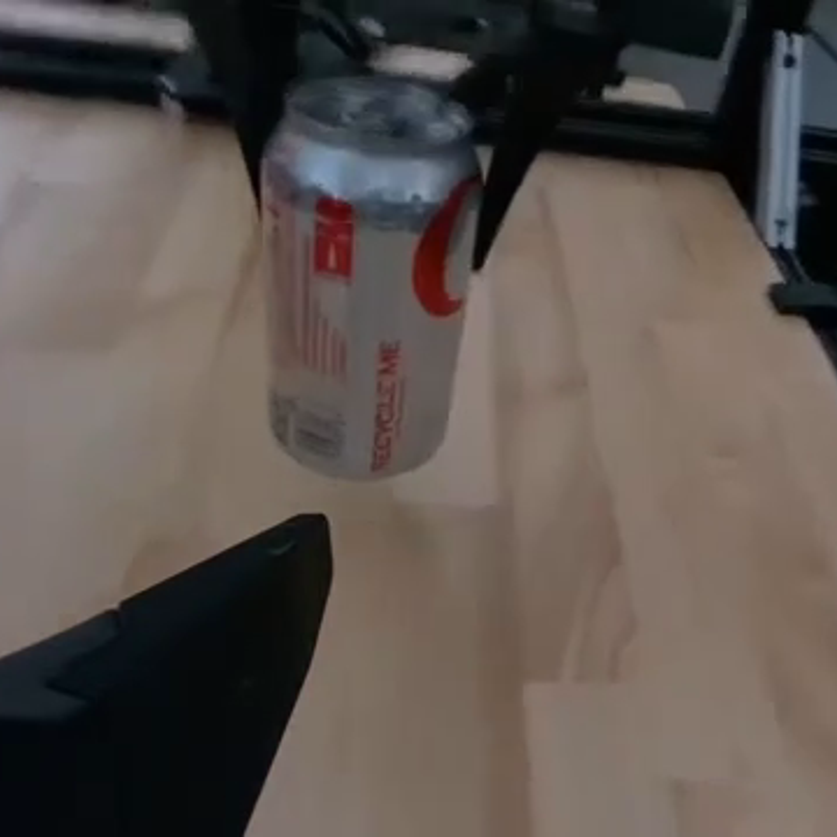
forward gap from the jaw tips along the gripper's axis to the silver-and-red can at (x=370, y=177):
12 centimetres
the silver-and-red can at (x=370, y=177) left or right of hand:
left
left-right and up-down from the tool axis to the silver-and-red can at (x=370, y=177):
5 centimetres to the left, 5 centimetres up
